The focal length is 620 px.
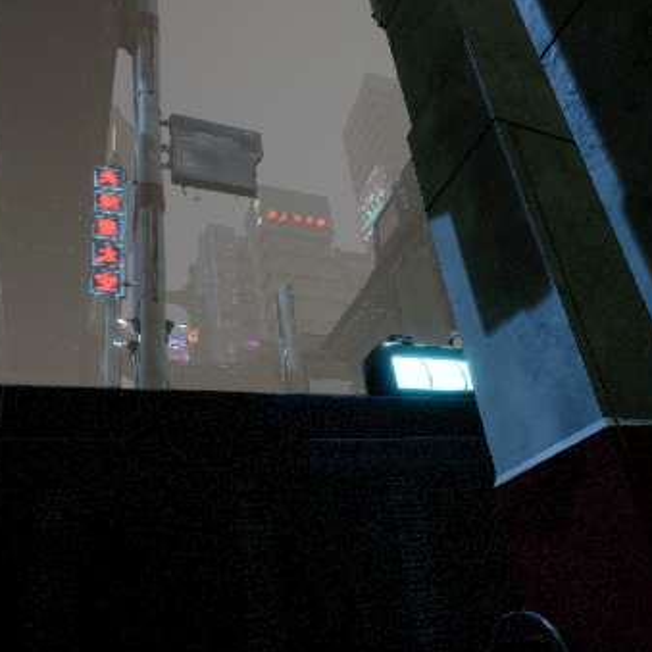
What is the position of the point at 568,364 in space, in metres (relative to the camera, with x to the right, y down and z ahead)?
(1.08, 0.17, 2.64)

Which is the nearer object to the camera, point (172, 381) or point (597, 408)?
point (597, 408)

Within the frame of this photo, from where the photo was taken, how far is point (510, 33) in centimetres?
401

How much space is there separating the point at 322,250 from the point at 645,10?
241 ft

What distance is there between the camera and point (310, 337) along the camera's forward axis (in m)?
40.0

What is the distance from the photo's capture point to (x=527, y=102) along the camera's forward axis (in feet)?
11.6

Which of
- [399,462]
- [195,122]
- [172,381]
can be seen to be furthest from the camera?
[172,381]

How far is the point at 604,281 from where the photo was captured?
2.92 m

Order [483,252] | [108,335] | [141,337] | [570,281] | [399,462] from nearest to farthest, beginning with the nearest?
[570,281], [483,252], [399,462], [141,337], [108,335]

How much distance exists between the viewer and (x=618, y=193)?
2.47m

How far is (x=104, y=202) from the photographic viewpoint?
21.1 m

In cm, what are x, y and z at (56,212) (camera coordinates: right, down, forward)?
(-1626, -679, 3952)

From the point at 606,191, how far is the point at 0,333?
63546 millimetres

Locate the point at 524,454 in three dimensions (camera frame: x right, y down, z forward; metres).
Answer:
(0.95, 0.62, 2.85)

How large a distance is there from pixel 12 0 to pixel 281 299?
20.5 meters

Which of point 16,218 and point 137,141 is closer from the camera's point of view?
point 137,141

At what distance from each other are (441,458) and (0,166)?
131ft

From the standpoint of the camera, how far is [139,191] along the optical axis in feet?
70.0

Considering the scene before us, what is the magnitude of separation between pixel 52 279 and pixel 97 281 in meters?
29.7

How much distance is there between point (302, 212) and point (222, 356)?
75.5ft

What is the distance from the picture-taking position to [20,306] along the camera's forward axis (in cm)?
4859

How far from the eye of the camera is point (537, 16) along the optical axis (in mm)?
3053
